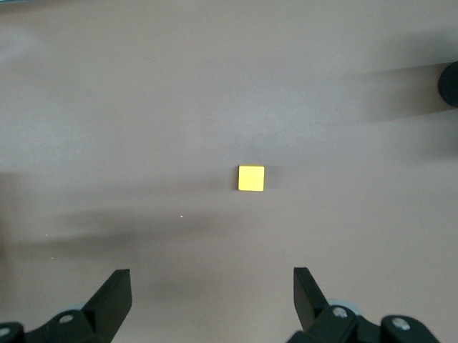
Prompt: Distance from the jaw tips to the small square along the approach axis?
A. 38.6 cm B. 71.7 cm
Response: A. 38.6 cm

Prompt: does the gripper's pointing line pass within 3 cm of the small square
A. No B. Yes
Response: A. No

